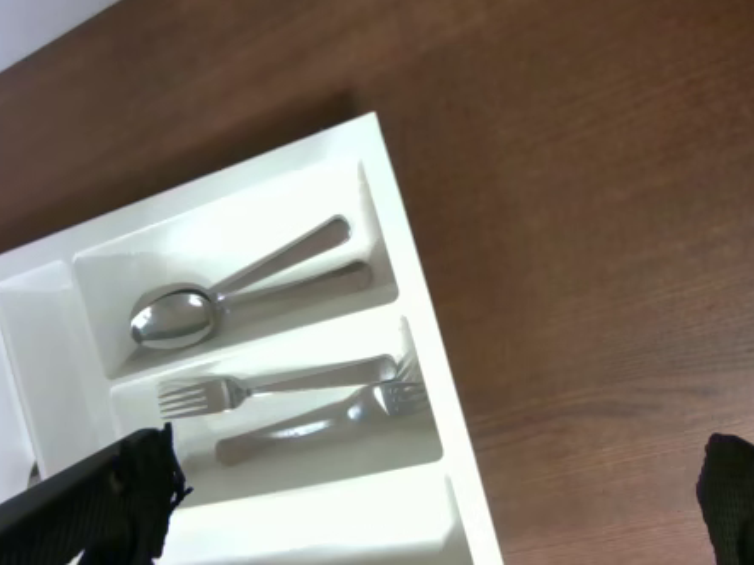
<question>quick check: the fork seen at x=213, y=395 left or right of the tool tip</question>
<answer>I'd say left.</answer>
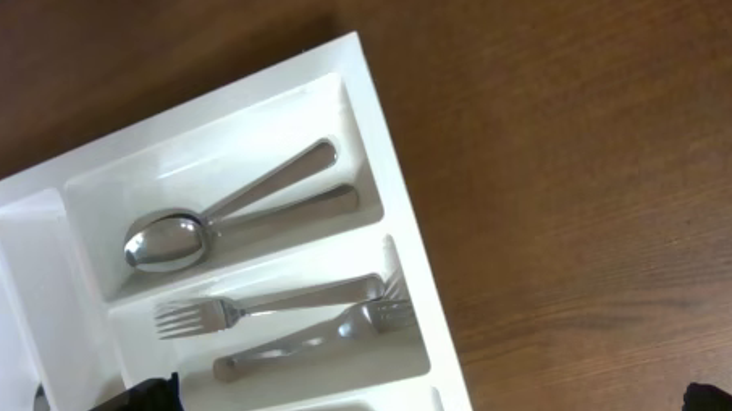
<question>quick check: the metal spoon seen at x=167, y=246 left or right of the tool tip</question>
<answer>I'd say left.</answer>
